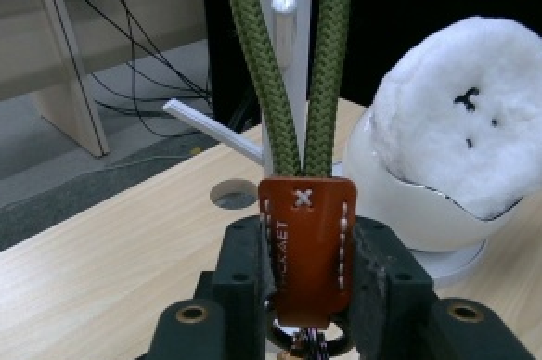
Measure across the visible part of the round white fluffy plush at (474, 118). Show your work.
Actual size ≈ 12.5 cm
Edges: (424, 42), (525, 194)
Size in the image = √((525 − 424)² + (194 − 42)²) = 182 px
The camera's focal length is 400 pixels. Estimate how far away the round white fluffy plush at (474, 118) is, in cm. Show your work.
Depth = focal length × actual size / size in the image = 400 × 12.5 / 182 = 27.5 cm
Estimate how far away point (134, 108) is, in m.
1.880
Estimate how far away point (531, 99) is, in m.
0.277
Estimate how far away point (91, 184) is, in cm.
145.5
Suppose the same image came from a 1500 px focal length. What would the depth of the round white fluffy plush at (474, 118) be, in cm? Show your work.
Depth = focal length × actual size / size in the image = 1500 × 12.5 / 182 = 103.0 cm
